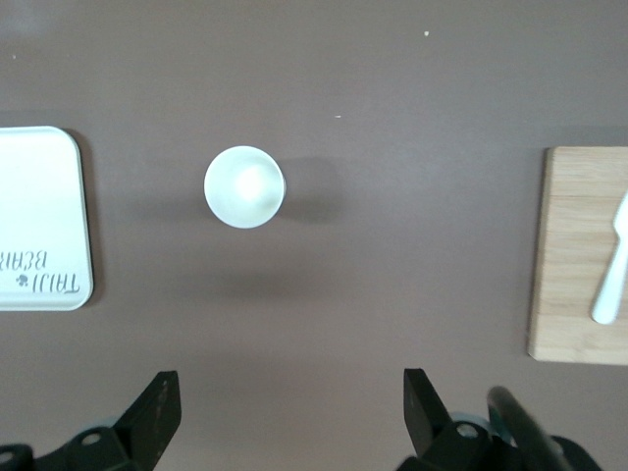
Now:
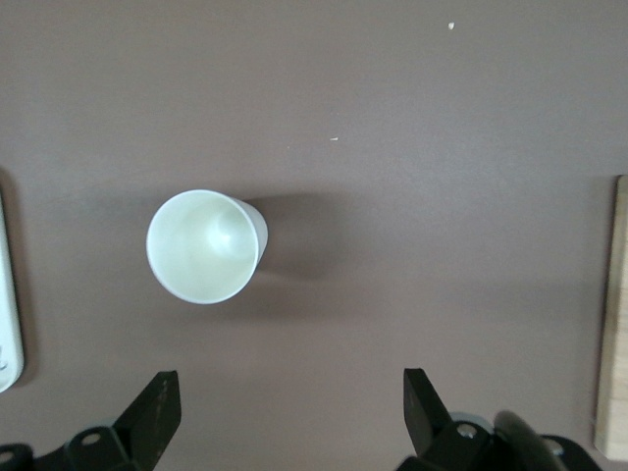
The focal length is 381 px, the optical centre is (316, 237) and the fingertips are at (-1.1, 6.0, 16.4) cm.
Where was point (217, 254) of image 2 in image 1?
[249, 199]
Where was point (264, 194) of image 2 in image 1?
[284, 157]
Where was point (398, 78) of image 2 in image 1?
[387, 71]
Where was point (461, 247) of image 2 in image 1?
[431, 200]
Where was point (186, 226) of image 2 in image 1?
[230, 175]
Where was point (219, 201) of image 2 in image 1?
[254, 157]
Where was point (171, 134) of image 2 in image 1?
[214, 108]
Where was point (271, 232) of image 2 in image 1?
[289, 185]
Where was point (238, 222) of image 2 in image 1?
[268, 173]
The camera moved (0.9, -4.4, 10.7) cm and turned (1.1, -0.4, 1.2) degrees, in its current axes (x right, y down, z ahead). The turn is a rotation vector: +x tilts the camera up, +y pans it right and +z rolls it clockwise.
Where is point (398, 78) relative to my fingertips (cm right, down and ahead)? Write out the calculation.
Same point in image 1: (387, 71)
Lens distortion: small, but the parallax is too slight for a reliable depth
Estimated depth ≈ 30.6 cm
Right of the camera ≈ 6.7 cm
Down from the camera ≈ -12.9 cm
From the fingertips = (right, down, depth) - fingertips = (6.7, -12.9, 30.6) - (-1.1, 6.0, 16.4) = (7.8, -18.9, 14.2) cm
Would closing now pinch that exact spot? no
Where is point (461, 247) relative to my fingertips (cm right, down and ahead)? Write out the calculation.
Same point in image 1: (431, 200)
Lens distortion: small
Without the rotation = (431, 200) rotated by (-1.1, 0.4, -1.2) degrees = (433, 205)
Parallax in y = 205 - 247 = -42 px
Pixels from centre = 205 - 237 = -32 px
Depth = (focal length · move down - pixels from centre · move ahead) / parallax = (381 · (-4.4) - (-32) · 10.7) / (-42) = (-1676.4 - (-342.4)) / (-42) = -1334 / (-42) = 31.8 cm
Right of the camera = (x - centre x) · depth / focal length = (461 - 316) · 31.8 / 381 = 12.1 cm
Down from the camera = (y - centre y) · depth / focal length = (247 - 237) · 31.8 / 381 = 0.8 cm
From the fingertips = (right, down, depth) - fingertips = (12.1, 0.8, 31.8) - (-1.1, 6.0, 16.4) = (13.2, -5.2, 15.4) cm
Would closing now pinch that exact spot? no
